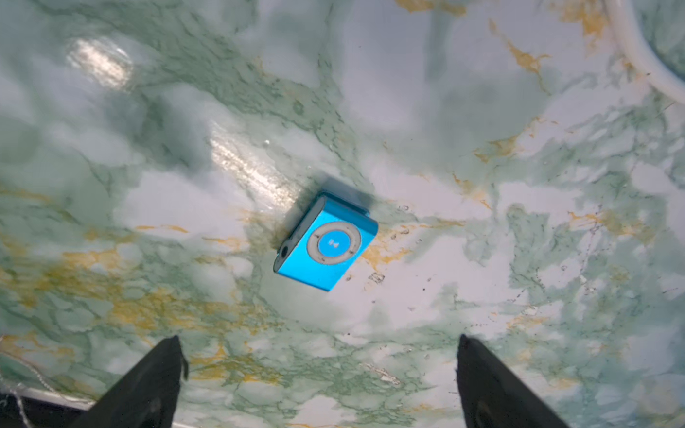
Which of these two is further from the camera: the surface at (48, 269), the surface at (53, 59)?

I think the surface at (48, 269).

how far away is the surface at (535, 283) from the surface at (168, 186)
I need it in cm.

It comes to 21.4 centimeters.

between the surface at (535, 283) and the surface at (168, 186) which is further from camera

The surface at (535, 283) is deeper.

